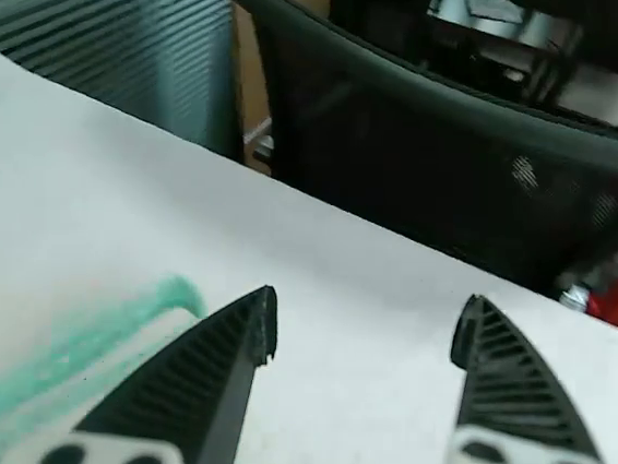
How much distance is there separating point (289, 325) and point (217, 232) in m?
0.127

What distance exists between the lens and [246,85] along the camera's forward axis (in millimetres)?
1232

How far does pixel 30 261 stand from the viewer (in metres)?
0.445

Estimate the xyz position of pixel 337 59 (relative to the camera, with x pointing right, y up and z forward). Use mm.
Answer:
(26, 152, 433)

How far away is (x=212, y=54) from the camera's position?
1163 millimetres

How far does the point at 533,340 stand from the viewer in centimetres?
45.9

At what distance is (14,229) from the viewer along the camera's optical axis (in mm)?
466

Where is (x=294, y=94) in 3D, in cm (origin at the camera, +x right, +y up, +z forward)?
(-1.7, 16.0, 57.0)

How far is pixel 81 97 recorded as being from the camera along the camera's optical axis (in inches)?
24.03

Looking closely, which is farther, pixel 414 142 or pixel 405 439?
pixel 414 142

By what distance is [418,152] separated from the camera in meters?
0.524

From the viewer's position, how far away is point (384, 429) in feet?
1.267

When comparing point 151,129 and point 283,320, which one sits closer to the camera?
point 283,320

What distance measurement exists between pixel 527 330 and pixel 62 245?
1.449 feet

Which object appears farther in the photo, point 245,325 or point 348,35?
point 348,35

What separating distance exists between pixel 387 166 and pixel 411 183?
3.4 centimetres

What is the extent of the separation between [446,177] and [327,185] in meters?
0.178
